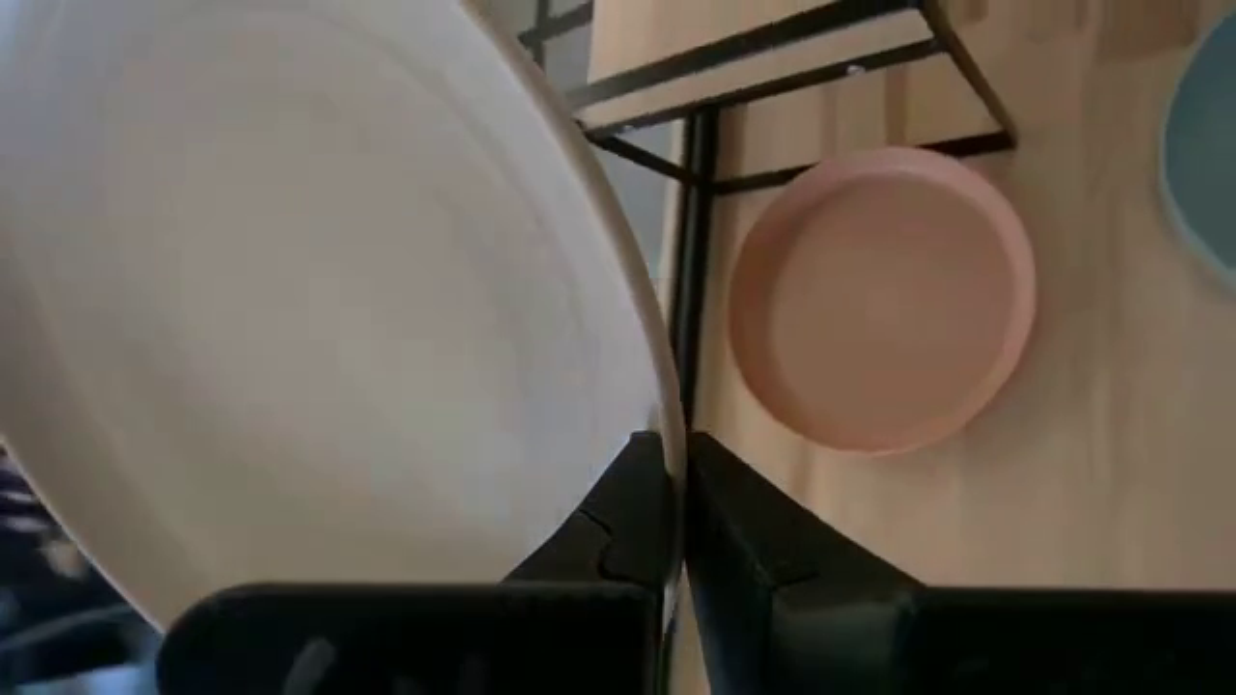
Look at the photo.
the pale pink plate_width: 17.9 cm.
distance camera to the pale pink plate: 38.9 cm.
